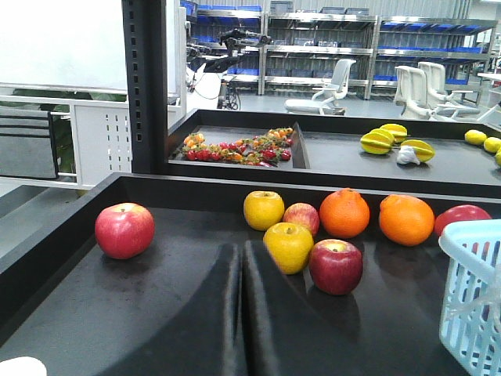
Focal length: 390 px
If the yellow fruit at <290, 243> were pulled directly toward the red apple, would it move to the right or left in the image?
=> left
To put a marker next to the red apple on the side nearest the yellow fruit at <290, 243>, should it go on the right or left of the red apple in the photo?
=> right
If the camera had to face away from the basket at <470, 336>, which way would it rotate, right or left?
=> left
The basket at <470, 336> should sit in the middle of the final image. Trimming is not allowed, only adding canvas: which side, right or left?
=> right
